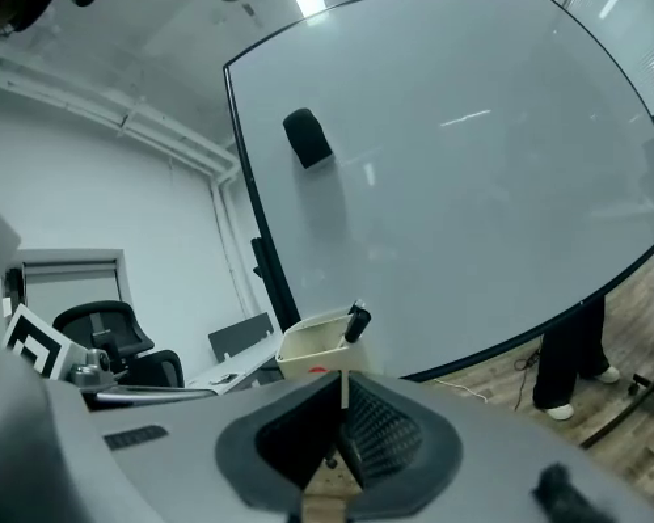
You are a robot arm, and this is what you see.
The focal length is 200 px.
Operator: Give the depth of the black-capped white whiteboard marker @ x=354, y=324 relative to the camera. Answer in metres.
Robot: 0.191
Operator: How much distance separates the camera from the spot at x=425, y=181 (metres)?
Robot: 0.269
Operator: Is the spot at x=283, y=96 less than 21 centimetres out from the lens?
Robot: Nope.
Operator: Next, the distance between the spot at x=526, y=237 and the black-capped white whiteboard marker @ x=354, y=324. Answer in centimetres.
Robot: 29.4
